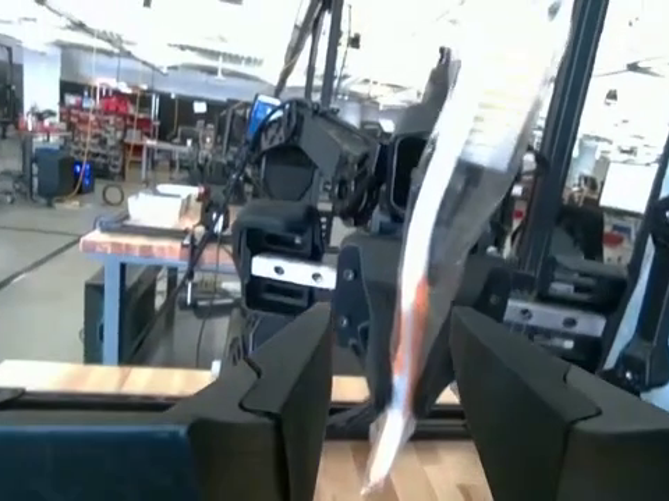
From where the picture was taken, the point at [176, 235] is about 1.72 m away.
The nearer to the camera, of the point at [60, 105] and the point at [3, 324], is the point at [3, 324].
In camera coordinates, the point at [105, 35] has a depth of 4.84 m.
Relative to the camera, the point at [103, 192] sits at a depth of 5.21 m.
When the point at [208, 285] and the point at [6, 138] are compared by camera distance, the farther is the point at [6, 138].
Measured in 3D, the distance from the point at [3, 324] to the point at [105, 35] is 3.55 m.
